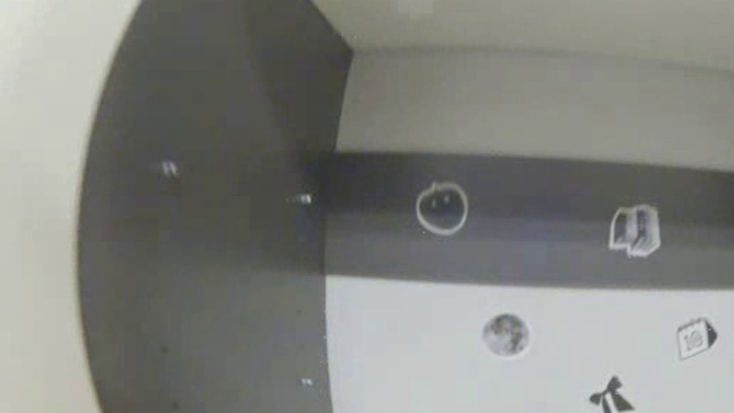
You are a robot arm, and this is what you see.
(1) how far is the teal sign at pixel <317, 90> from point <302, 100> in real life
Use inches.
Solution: Teal sign not found.
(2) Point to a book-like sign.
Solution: <636, 230>
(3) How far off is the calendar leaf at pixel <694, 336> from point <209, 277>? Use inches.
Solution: 15.4
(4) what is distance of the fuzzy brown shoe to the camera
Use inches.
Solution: Not in this picture.
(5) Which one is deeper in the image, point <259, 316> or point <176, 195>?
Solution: point <259, 316>
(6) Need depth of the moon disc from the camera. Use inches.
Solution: 14.2
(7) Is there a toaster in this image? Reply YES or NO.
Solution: NO.
